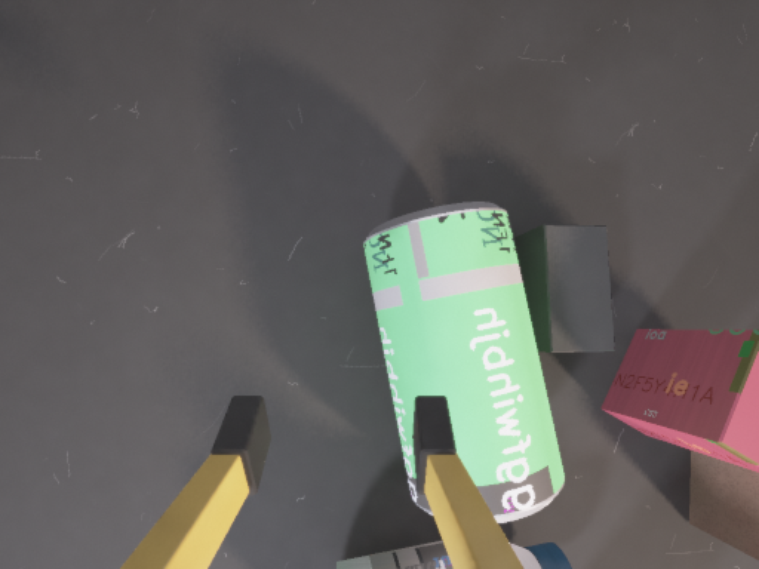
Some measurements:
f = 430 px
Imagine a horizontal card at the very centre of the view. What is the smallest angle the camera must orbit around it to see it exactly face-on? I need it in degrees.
10
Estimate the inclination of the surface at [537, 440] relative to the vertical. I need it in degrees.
63
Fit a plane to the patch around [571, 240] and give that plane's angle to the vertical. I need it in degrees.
90
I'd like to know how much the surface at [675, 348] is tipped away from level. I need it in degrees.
90
